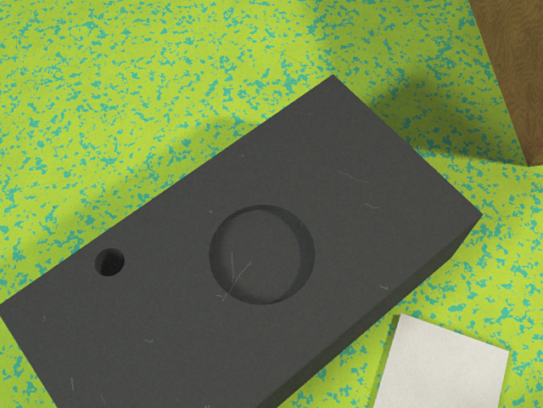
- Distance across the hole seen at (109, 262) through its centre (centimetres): 1.2
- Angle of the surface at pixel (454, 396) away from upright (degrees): 90
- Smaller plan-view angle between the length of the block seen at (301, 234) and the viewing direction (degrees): 52
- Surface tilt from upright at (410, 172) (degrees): 90
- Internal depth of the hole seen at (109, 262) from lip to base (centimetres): 1.7
